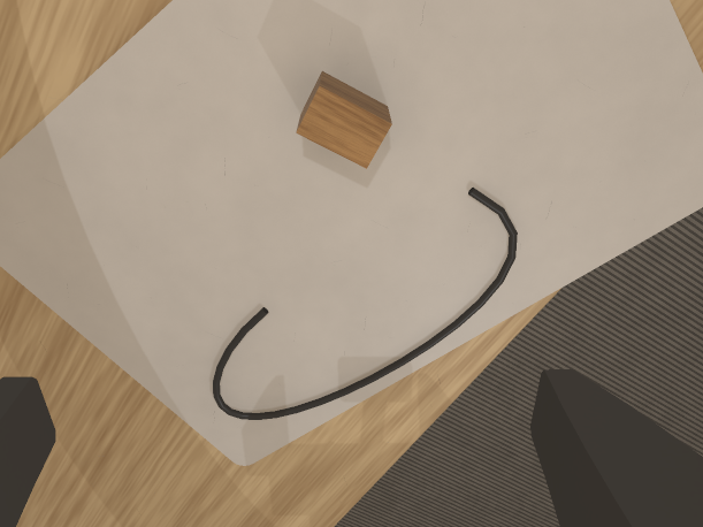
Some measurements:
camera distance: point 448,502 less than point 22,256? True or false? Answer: false
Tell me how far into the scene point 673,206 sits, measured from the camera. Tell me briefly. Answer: Close to 17.4 in.
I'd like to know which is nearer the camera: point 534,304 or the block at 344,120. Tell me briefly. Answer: The block at 344,120 is nearer.
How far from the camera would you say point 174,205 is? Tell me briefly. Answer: About 17.3 in from the camera.
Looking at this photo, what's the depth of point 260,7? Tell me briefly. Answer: That's 14.7 in.
